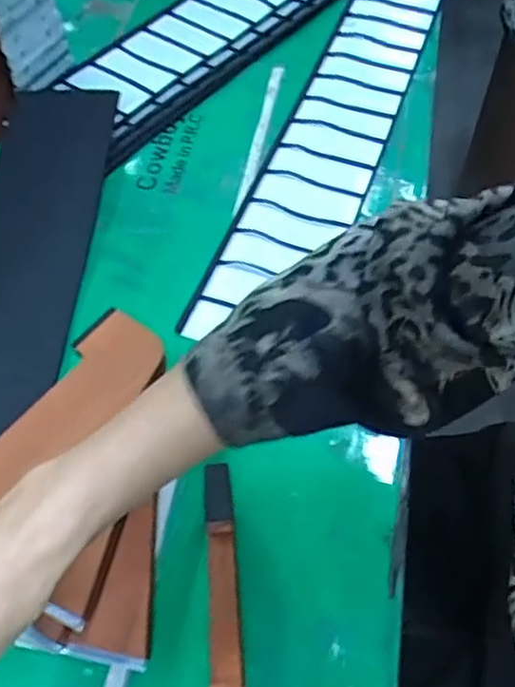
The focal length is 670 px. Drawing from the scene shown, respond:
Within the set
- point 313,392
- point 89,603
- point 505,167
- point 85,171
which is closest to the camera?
point 313,392

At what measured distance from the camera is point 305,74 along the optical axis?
661mm

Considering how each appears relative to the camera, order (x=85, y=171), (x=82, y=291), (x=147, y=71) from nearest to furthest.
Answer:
(x=82, y=291), (x=85, y=171), (x=147, y=71)

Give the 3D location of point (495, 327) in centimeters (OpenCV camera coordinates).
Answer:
(9.8, -0.7, 27.3)

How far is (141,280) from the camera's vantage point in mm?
541

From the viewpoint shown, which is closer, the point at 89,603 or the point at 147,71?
the point at 89,603

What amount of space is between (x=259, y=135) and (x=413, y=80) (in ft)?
0.589

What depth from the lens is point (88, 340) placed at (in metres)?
0.418

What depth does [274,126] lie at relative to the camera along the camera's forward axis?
0.620 metres

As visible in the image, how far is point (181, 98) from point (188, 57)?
5.7 centimetres

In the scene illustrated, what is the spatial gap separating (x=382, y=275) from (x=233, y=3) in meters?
0.552

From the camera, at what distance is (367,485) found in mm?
440

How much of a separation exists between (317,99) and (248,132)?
0.078 meters

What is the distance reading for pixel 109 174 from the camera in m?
0.586

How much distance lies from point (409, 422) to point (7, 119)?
0.491m

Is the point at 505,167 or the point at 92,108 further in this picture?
the point at 505,167

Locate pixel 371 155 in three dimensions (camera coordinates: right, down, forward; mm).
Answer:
(106, -174, 608)

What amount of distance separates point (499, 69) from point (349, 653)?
902 mm

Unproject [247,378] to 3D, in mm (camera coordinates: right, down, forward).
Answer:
(-4, 15, 289)

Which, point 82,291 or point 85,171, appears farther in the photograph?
point 85,171

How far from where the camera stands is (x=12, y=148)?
1.974ft

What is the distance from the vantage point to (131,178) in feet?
1.941

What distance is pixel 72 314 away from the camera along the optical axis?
52.0cm
